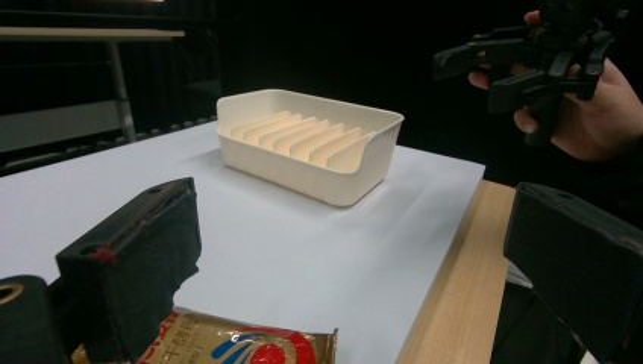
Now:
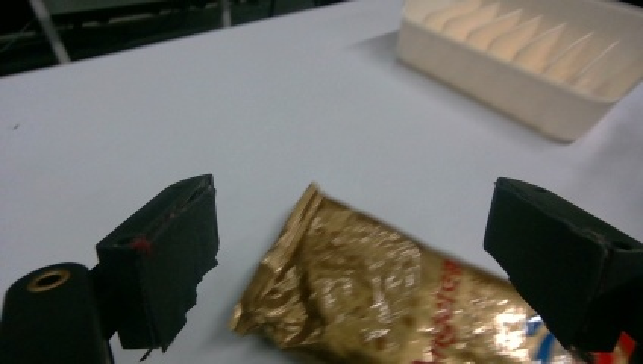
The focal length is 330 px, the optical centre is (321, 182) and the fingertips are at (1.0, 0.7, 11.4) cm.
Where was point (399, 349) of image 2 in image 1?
out of view
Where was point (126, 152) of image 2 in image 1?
out of view
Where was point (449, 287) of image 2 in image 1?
[160, 333]
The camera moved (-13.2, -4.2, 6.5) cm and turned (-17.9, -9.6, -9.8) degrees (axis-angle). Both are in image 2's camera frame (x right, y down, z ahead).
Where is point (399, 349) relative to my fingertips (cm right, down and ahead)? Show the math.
Match in image 1: out of view, so can't triangulate
Depth by eye ≈ 13.8 cm
Right of the camera = (x − centre x) × depth ÷ focal length = (399 − 321) × 13.8 ÷ 330 = 3.3 cm
Down from the camera = (y − centre y) × depth ÷ focal length = (349 − 182) × 13.8 ÷ 330 = 7.0 cm
From the fingertips = (right, down, depth) − fingertips = (3.3, 7.0, 13.8) − (1.0, 0.7, 11.4) = (2.3, 6.3, 2.4) cm
If I closed now, would that point be between the fingertips? no
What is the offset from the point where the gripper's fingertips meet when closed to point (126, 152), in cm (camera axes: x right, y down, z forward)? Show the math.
Match in image 1: out of view, so can't triangulate
Depth by eye ≈ 23.8 cm
Right of the camera = (x − centre x) × depth ÷ focal length = (126 − 321) × 23.8 ÷ 330 = -14.1 cm
Down from the camera = (y − centre y) × depth ÷ focal length = (152 − 182) × 23.8 ÷ 330 = -2.2 cm
From the fingertips = (right, down, depth) − fingertips = (-14.1, -2.2, 23.8) − (1.0, 0.7, 11.4) = (-15.1, -2.9, 12.4) cm
If I closed now, would that point be between the fingertips? no
